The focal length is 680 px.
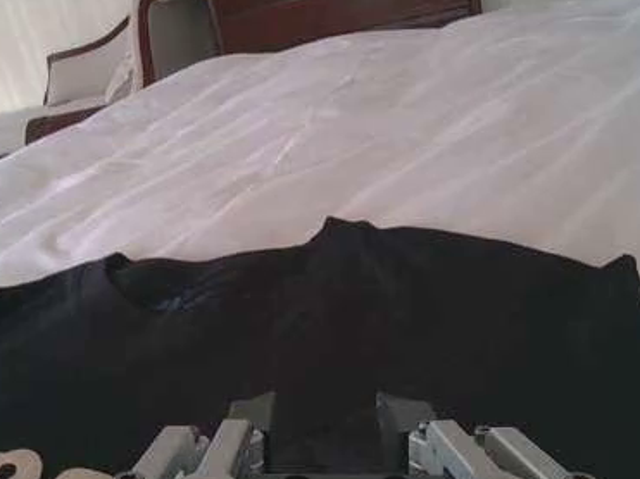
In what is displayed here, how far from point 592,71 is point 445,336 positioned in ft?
1.598

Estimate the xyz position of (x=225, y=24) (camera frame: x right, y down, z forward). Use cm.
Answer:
(-41.5, -93.5, 296.1)

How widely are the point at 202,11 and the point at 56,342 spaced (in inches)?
116.50

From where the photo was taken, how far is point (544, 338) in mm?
302

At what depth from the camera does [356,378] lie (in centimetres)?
30.2

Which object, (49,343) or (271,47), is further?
(271,47)

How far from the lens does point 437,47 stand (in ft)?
3.364

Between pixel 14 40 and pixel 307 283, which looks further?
pixel 14 40

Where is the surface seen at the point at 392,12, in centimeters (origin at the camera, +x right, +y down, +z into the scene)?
(29.4, -92.5, 279.7)

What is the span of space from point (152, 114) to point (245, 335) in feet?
2.669

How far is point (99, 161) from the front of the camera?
87.3cm

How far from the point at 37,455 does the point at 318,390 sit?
0.415 ft

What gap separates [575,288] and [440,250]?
81 mm

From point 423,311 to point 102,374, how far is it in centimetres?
16.6

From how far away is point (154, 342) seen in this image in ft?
1.187

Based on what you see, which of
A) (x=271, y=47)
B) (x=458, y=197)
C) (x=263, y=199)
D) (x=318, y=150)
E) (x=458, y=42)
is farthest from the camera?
(x=271, y=47)

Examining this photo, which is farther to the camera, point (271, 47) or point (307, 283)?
point (271, 47)

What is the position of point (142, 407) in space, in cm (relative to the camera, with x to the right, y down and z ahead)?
(-8.3, 7.8, 30.9)

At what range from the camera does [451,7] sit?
273.8cm

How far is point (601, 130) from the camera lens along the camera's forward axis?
524mm

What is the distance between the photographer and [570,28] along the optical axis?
3.095 feet

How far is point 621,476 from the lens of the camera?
217 millimetres

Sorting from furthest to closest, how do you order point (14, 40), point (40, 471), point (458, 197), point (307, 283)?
point (14, 40) → point (458, 197) → point (307, 283) → point (40, 471)
